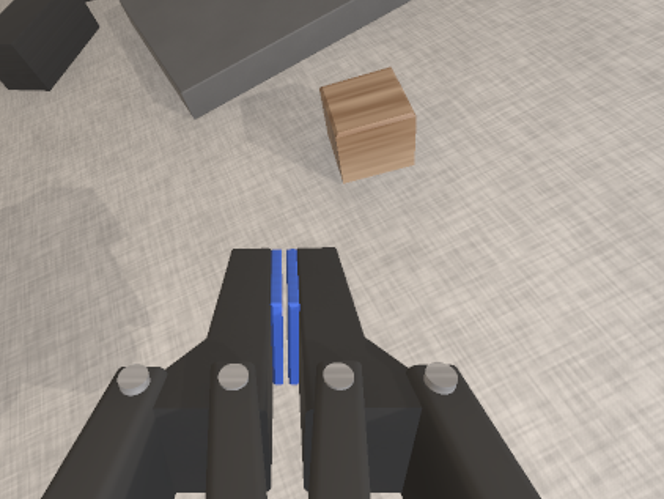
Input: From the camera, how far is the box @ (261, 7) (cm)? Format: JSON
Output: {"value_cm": 27.4}
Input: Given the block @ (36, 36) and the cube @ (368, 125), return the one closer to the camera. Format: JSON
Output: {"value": "cube"}
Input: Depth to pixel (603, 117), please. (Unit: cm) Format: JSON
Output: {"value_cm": 22.3}
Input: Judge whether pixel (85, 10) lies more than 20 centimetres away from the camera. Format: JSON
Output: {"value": true}
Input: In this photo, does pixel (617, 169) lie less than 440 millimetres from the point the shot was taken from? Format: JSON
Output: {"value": true}
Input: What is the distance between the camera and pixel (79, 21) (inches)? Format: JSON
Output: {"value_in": 12.3}
